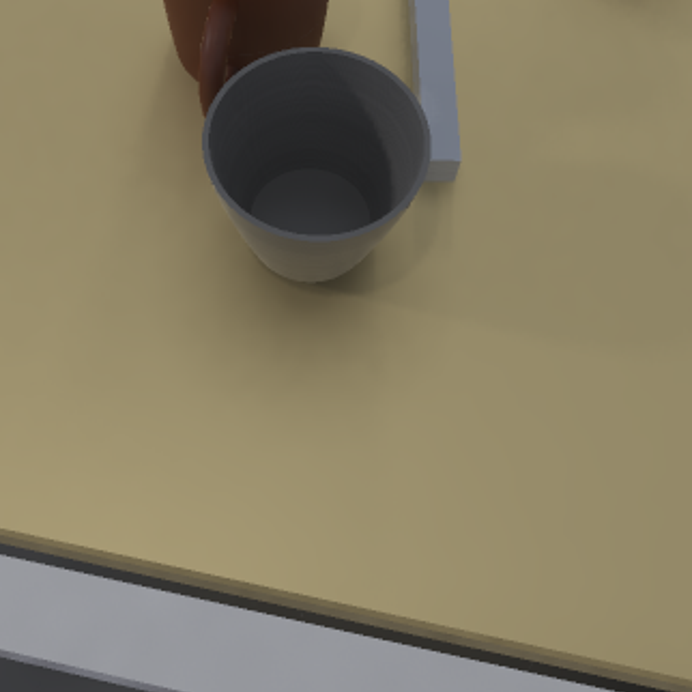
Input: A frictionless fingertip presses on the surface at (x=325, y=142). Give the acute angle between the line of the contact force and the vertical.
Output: Approximately 75 deg
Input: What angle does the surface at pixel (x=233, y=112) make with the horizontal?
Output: Approximately 80 deg
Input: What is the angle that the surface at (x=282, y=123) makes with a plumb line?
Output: Approximately 13 deg
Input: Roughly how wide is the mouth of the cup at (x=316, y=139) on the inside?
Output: Approximately 7.4 centimetres
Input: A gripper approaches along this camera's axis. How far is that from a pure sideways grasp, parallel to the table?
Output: Approximately 69 deg
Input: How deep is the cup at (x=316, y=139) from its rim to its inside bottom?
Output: Approximately 5.9 centimetres
